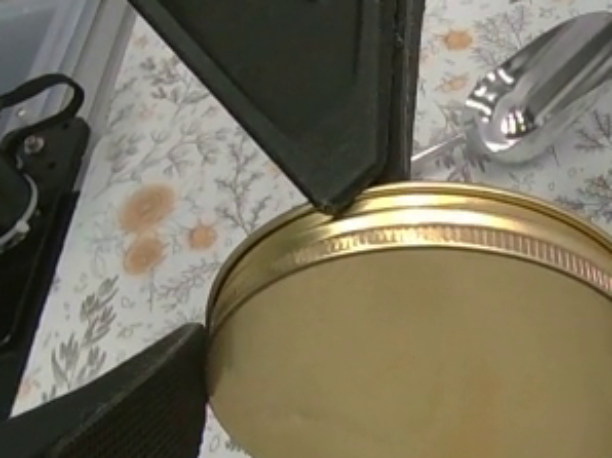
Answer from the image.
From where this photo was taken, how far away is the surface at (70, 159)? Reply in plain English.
I'd estimate 0.606 metres.
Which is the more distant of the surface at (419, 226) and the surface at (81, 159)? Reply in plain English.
The surface at (81, 159) lies farther out.
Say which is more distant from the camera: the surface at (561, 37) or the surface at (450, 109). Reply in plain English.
The surface at (450, 109) is further away.
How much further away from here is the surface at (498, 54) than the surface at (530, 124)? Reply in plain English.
Roughly 0.101 metres.
